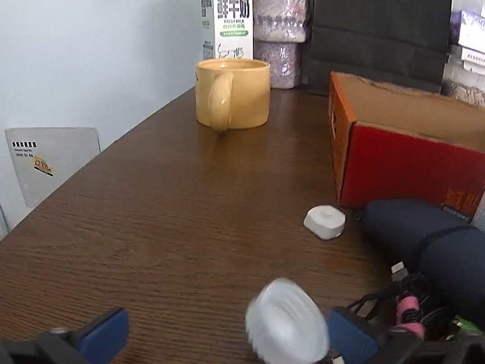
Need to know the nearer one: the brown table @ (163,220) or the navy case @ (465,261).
the navy case

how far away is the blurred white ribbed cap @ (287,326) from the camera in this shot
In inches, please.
The camera is 5.4 inches from the blurred white ribbed cap @ (287,326).

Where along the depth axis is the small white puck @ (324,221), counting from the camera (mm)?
It's roughly 229 millimetres from the lens.

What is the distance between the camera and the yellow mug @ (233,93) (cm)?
The camera is 36.5 centimetres from the yellow mug @ (233,93).

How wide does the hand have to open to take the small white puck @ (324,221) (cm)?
Around 2.8 centimetres across.

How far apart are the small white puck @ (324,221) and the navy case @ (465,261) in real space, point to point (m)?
They're about 0.105 metres apart.

